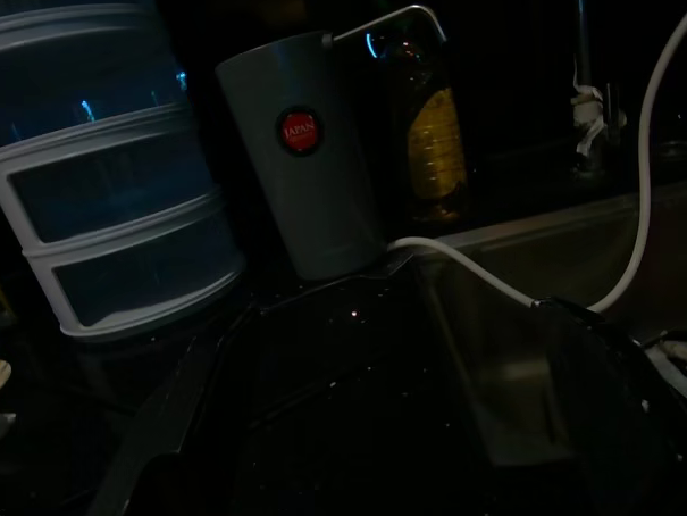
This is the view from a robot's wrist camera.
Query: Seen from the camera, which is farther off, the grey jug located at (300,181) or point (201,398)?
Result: the grey jug located at (300,181)
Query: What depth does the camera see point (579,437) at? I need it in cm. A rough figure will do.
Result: 9 centimetres
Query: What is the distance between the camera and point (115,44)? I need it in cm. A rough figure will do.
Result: 50 centimetres
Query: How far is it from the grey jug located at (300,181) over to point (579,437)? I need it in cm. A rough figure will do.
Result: 40 centimetres
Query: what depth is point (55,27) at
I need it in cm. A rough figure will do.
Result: 44 centimetres
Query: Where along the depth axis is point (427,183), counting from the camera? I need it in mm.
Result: 609 millimetres
